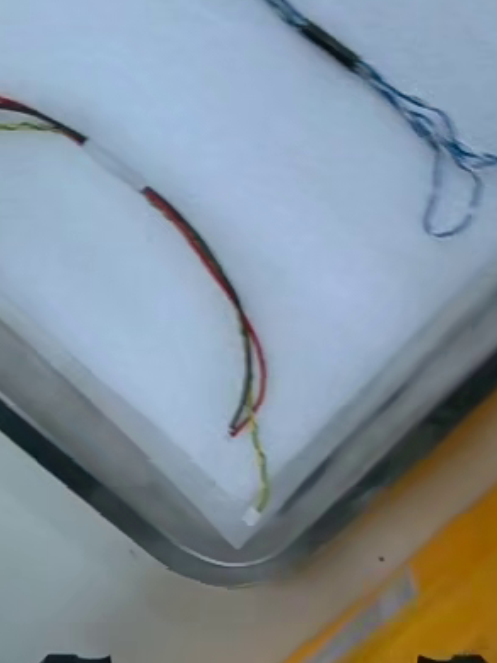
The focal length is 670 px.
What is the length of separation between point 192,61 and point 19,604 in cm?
23.7

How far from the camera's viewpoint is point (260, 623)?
10.80 inches

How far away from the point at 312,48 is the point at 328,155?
0.105 ft

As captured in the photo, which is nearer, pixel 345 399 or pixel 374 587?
pixel 345 399

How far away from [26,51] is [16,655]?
0.839ft

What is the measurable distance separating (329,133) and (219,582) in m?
0.15

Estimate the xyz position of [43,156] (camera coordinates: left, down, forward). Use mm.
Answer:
(69, -59, 229)

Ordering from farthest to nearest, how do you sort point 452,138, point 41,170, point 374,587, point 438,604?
point 374,587, point 41,170, point 452,138, point 438,604

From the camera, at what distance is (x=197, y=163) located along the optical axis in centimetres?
22.1

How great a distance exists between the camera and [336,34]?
0.20m

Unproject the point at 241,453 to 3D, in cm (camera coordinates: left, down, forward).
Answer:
(0.2, 4.5, 24.5)

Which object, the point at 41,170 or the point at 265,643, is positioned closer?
the point at 41,170

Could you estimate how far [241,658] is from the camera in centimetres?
28.1

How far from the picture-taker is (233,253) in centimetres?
22.7

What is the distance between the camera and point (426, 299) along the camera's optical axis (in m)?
0.22

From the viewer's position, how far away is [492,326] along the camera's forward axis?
0.664 ft

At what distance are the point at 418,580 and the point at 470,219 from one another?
120 millimetres

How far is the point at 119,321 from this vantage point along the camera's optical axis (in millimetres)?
240

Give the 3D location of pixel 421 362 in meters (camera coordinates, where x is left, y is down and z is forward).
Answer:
(-0.058, 0.010, 0.222)

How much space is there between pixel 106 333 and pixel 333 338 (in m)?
0.08

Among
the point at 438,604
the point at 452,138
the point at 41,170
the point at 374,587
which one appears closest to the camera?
the point at 438,604

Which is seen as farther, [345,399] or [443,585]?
[345,399]

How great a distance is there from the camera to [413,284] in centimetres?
21.9
